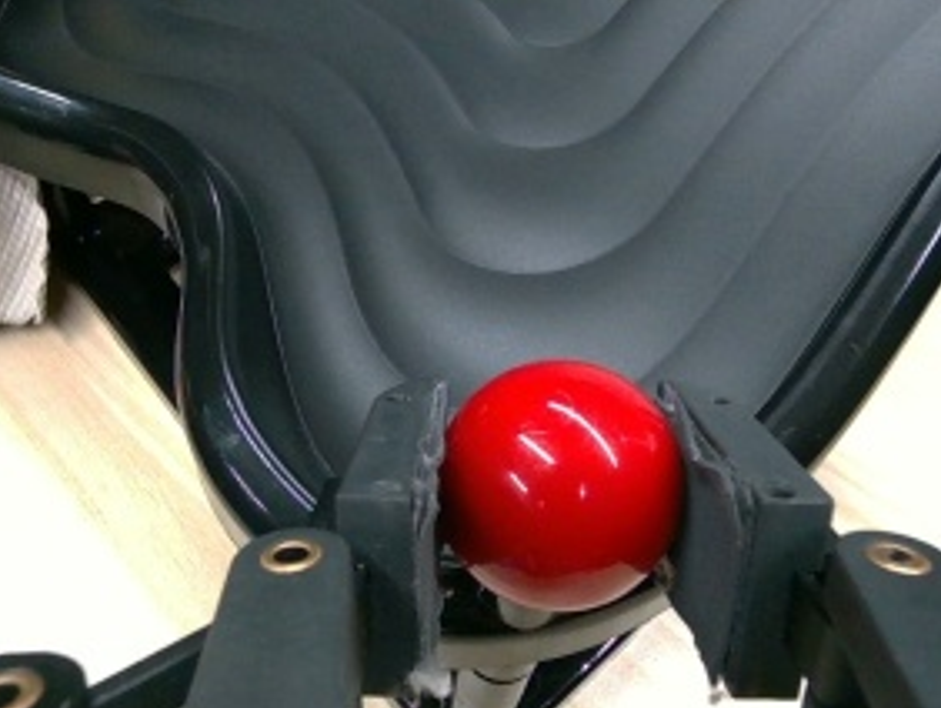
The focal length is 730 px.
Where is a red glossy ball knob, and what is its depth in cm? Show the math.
Location: (562, 469)
Edges: (562, 362), (562, 609)
Span in the image = 609 - 362 = 247 px
Physical span: about 3.1 cm
Distance = focal length * physical span / span in the image = 730 * 3.1 / 247 = 9.2 cm
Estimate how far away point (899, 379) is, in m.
0.30
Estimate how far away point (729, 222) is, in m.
0.14
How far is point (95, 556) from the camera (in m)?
0.22
